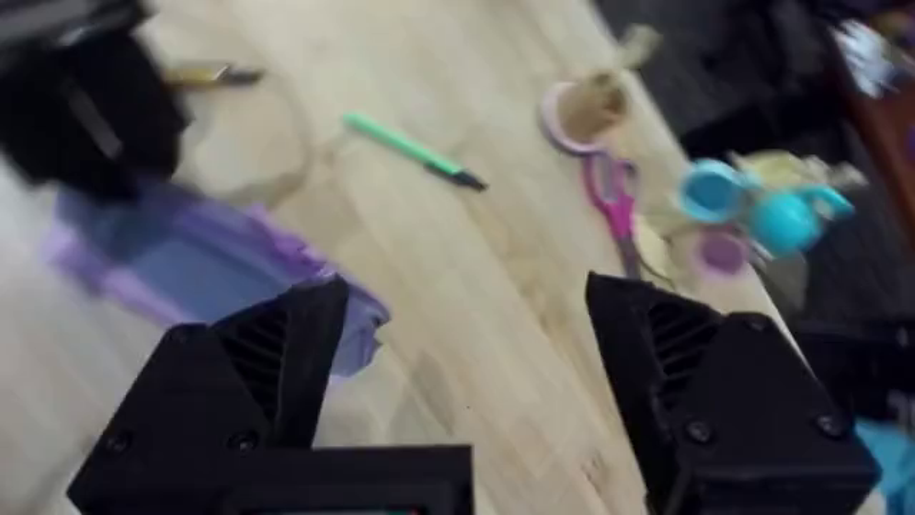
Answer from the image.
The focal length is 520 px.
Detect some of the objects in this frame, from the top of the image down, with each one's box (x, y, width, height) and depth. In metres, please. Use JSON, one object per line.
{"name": "yellow pen", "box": [164, 62, 100, 27], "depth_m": 0.403}
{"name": "green pen", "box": [343, 113, 145, 79], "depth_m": 0.486}
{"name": "pink scissors", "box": [583, 152, 59, 127], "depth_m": 0.583}
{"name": "blue toy cup", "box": [679, 159, 79, 64], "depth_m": 0.518}
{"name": "blue toy teapot", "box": [748, 186, 106, 72], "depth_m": 0.442}

